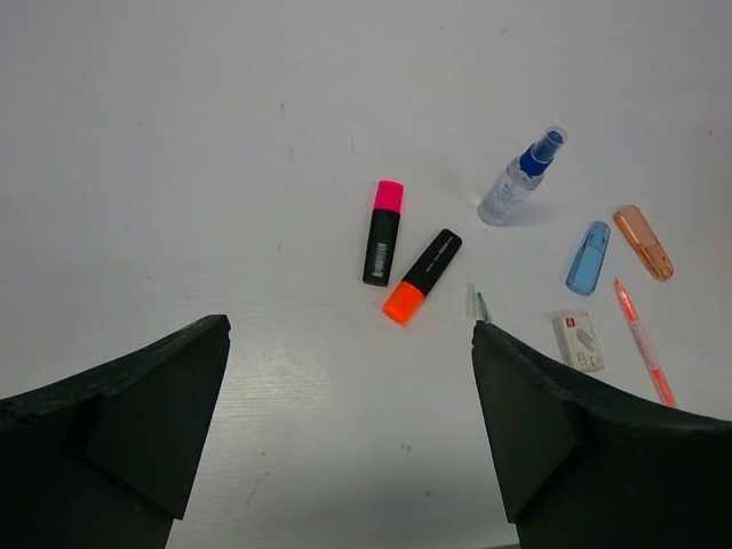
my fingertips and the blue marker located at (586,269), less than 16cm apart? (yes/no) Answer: no
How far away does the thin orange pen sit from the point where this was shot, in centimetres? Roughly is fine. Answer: Estimated at 44cm.
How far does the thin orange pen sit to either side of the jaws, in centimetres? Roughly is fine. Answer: From here, 27cm to the right.
